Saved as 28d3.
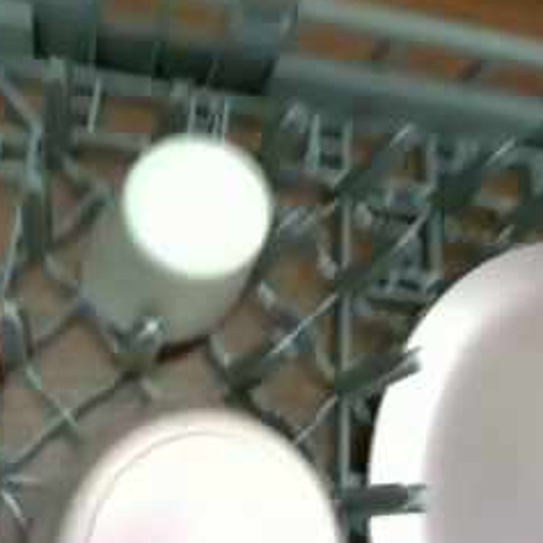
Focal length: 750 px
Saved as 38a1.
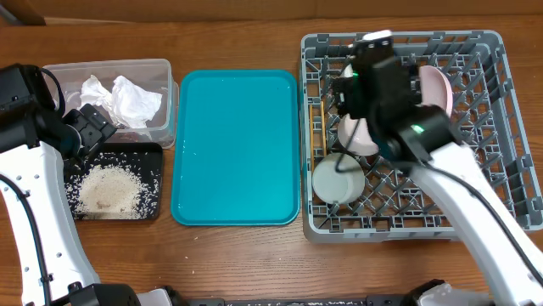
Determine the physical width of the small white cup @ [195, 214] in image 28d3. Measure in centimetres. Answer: 5.8
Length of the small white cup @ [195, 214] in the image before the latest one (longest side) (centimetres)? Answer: 8.3
